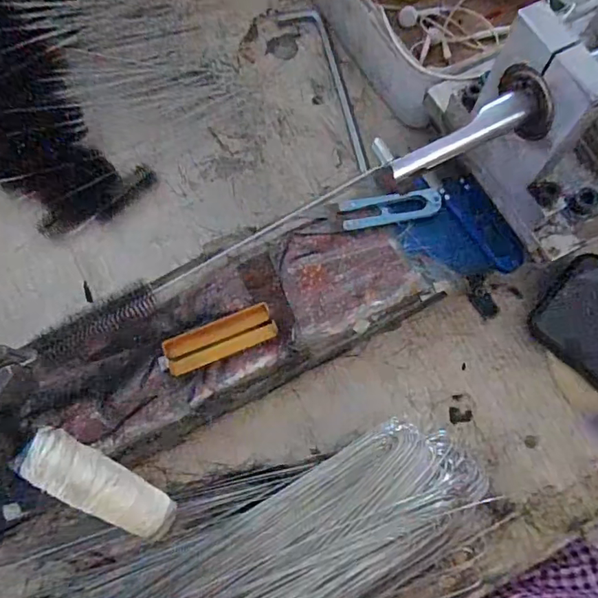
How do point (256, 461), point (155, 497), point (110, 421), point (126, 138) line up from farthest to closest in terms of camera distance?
point (126, 138)
point (256, 461)
point (110, 421)
point (155, 497)

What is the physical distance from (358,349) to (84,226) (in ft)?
0.785

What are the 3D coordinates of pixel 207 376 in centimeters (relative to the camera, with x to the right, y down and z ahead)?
(-6.0, 5.1, 33.6)

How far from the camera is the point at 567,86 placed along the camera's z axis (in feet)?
0.803

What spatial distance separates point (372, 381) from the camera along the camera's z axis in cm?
37.6

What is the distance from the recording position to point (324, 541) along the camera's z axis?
1.041ft

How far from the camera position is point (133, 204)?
42.0cm

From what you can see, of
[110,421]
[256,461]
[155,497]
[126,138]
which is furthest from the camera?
[126,138]

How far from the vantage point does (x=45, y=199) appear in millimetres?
407

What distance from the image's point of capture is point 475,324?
0.387m

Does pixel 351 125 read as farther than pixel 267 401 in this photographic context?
Yes

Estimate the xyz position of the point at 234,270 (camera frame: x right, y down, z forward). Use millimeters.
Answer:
(-45, -20, 357)

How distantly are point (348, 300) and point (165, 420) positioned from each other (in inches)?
5.60

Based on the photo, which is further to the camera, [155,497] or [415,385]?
[415,385]

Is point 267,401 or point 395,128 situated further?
point 395,128

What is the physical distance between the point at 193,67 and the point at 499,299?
1.073 feet

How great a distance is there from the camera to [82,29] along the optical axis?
0.442 meters

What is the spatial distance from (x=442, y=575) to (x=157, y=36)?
19.13 inches

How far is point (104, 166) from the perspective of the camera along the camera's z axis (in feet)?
1.376

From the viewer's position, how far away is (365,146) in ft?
1.402

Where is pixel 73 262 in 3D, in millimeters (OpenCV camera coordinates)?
(-179, -29, 406)

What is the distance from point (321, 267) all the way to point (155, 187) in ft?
0.545

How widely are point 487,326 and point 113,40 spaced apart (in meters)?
0.397
